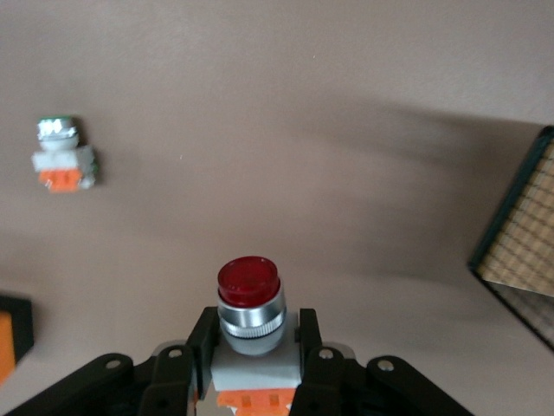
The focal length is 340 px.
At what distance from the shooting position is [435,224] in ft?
1.104

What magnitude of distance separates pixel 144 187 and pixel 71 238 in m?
0.101

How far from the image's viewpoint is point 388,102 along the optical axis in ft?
0.959

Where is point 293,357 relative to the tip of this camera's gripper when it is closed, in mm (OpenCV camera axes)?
(16, -5, -33)

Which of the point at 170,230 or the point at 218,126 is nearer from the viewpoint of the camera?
the point at 218,126

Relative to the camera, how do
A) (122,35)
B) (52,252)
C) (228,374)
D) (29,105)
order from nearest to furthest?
(228,374) < (122,35) < (29,105) < (52,252)

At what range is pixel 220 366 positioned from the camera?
0.431 ft

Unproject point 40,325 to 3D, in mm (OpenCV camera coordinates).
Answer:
(-277, 131, 385)

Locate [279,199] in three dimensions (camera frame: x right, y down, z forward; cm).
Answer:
(-0.1, -1.2, 32.6)

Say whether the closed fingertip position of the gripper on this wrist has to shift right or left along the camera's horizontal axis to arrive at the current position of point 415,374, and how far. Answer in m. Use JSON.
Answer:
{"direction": "right", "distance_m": 0.053}

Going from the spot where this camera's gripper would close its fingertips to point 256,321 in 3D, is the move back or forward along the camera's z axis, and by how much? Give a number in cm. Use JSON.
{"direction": "back", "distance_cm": 4.2}

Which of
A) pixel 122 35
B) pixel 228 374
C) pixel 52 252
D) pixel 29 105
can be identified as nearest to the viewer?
pixel 228 374

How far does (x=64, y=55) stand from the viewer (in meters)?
0.277

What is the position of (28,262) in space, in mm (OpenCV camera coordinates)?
(-267, 53, 353)

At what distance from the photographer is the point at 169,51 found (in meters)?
0.276

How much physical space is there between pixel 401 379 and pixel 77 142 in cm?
31.2

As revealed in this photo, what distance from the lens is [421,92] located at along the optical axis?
0.289m

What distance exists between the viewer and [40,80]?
0.284 meters

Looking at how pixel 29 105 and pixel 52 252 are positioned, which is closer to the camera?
pixel 29 105

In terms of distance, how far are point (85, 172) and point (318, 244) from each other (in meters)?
0.229

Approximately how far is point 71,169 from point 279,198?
185 mm

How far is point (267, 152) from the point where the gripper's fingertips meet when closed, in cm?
18.5

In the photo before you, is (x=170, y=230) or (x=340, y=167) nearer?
(x=340, y=167)

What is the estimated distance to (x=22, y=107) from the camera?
293mm

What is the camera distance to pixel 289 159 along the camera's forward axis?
31.1 centimetres

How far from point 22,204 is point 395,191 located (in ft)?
1.200

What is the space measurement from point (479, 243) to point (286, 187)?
0.683ft
